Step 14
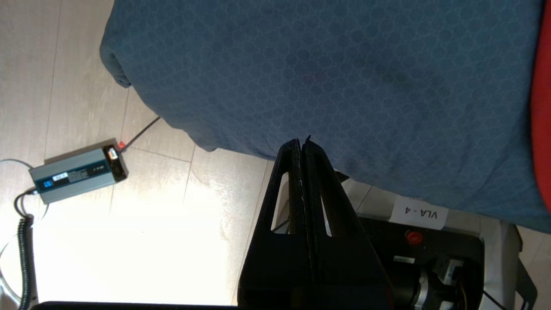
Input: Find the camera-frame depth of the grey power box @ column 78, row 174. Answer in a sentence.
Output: The depth is 72.5 centimeters.
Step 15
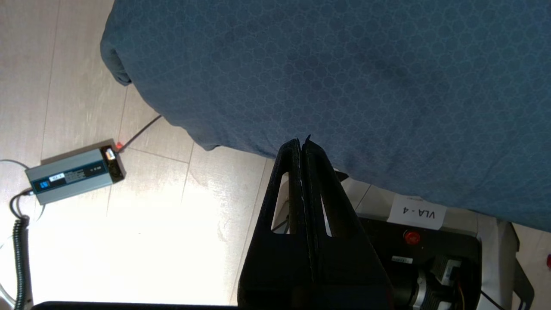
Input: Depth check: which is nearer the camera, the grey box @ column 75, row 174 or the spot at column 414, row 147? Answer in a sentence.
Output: That's the spot at column 414, row 147.
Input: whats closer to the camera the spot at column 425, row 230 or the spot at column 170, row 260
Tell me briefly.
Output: The spot at column 425, row 230, it seems.
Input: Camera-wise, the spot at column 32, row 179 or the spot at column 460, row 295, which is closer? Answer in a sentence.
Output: The spot at column 460, row 295 sits closer.
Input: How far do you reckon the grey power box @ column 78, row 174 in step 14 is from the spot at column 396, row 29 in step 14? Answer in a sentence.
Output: My estimate is 82.3 centimeters.
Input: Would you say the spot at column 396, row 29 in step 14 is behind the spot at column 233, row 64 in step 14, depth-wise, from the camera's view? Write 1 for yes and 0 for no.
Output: 0
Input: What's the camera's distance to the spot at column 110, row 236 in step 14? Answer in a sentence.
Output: The depth is 78.3 centimeters.
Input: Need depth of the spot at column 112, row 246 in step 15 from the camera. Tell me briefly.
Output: 78.6 centimeters.
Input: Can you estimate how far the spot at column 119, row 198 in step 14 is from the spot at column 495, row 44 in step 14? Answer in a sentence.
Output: That's roughly 82.3 centimeters.
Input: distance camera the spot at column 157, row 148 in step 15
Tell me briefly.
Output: 71.1 centimeters, roughly.
